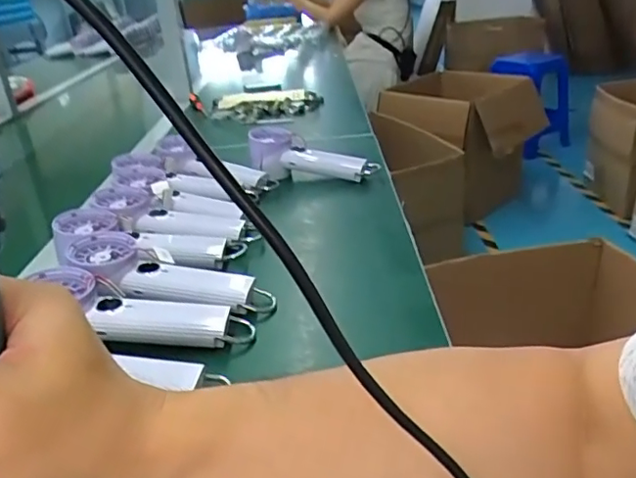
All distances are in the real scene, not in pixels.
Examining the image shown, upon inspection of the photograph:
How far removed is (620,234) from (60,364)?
253.9 cm

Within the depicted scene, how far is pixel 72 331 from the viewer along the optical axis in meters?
0.226

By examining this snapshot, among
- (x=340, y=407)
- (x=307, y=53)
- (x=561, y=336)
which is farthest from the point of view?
(x=307, y=53)

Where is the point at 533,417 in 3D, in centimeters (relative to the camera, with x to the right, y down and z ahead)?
(10.6, 8.7, 27.5)

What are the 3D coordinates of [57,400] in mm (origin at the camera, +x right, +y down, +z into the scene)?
(-95, 59, 205)

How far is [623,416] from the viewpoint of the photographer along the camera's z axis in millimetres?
278

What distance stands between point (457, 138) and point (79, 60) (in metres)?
1.621

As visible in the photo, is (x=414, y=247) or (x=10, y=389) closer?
(x=10, y=389)

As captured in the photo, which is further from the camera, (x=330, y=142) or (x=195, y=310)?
(x=330, y=142)

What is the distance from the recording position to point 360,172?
2.603 feet

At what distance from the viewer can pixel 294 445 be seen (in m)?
0.251

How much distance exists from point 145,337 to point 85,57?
87.83 inches

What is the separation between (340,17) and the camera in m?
2.737

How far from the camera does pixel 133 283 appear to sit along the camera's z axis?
510 millimetres

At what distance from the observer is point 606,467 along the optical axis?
0.903 feet

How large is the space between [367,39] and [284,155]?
212.7 cm

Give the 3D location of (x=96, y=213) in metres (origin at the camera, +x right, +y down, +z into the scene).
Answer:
(-0.243, -0.028, 0.616)

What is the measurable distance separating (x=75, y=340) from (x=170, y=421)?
50 millimetres

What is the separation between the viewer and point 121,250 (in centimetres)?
54.2

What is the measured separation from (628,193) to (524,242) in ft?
1.526

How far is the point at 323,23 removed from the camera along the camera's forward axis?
271.8cm

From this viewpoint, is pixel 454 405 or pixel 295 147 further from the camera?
pixel 295 147

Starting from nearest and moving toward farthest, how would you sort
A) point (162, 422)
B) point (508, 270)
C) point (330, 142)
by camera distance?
point (162, 422)
point (330, 142)
point (508, 270)
